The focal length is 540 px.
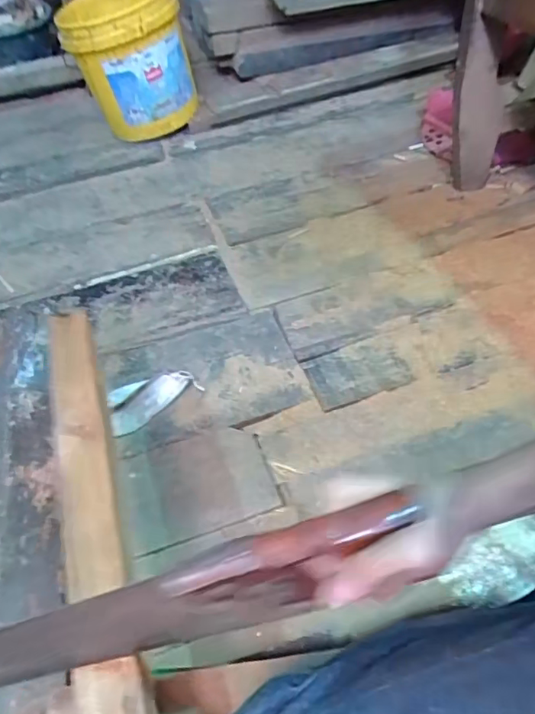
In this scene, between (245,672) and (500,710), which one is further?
(245,672)

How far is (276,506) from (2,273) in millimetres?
677

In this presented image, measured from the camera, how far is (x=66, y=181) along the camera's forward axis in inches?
46.91

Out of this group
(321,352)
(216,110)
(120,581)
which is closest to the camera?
(120,581)

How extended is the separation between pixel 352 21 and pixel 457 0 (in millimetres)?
260

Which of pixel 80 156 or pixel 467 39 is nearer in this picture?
pixel 467 39

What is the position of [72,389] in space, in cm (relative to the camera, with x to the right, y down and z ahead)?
(-19.6, 3.2, 53.3)

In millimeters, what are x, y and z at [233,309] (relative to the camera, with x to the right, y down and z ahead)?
(-56, -77, 879)

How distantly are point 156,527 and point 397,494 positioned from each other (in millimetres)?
404

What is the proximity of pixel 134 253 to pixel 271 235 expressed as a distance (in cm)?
26.0

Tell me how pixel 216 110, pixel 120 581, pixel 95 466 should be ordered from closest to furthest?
pixel 120 581 < pixel 95 466 < pixel 216 110

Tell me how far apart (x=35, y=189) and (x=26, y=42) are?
0.58m

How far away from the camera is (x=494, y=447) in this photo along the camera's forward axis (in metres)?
0.70

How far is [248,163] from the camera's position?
117.8 centimetres

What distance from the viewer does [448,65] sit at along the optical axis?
4.511ft

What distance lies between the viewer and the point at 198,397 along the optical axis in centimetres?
77.3

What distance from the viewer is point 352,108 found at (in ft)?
4.33

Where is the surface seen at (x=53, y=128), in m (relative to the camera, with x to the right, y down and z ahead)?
(-0.539, -0.573, 1.330)

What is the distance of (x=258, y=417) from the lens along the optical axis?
757 millimetres

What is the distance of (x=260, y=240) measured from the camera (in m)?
1.01

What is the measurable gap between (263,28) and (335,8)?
177 mm

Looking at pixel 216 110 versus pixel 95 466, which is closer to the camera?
pixel 95 466

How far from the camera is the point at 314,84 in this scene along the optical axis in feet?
4.30
